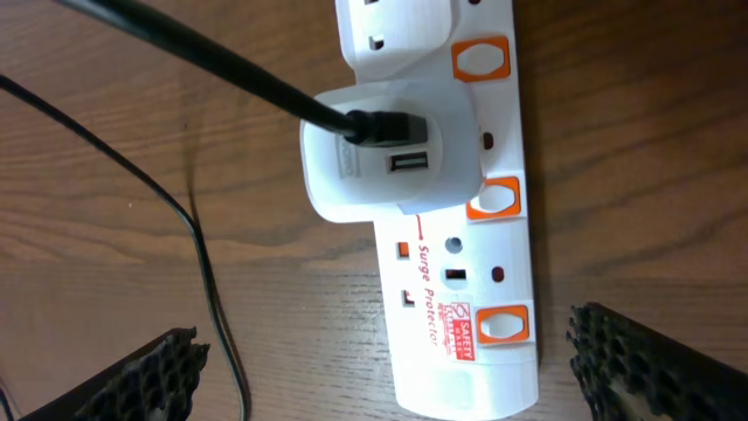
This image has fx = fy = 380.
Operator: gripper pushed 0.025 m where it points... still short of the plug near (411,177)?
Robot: Yes
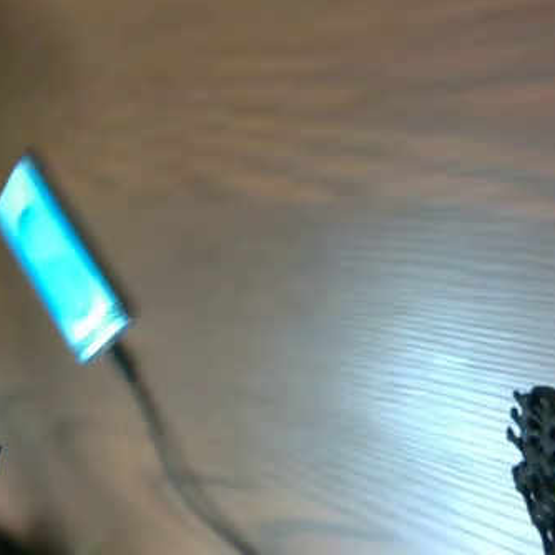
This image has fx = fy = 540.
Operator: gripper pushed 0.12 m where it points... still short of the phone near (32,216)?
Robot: Yes
